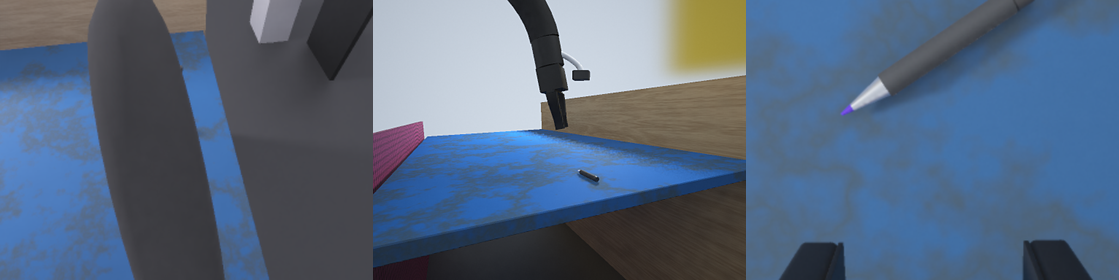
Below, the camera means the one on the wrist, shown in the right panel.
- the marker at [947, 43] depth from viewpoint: 22.9 cm.
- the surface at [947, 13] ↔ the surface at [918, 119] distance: 5.5 cm.
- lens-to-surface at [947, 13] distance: 23.9 cm.
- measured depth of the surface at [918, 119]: 24.7 cm.
